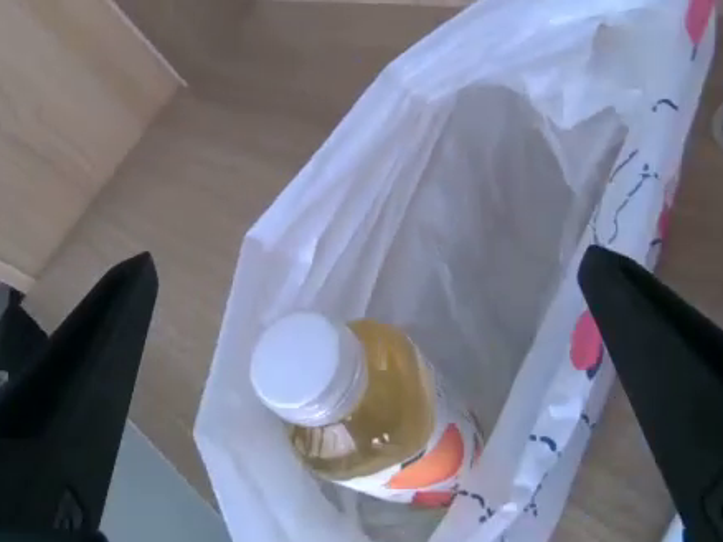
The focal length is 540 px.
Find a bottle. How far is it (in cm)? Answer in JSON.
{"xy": [350, 405], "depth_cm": 19.2}
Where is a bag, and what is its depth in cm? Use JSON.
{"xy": [491, 199], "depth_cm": 35.6}
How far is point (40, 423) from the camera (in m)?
0.076
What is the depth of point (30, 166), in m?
0.579
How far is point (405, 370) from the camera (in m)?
0.209
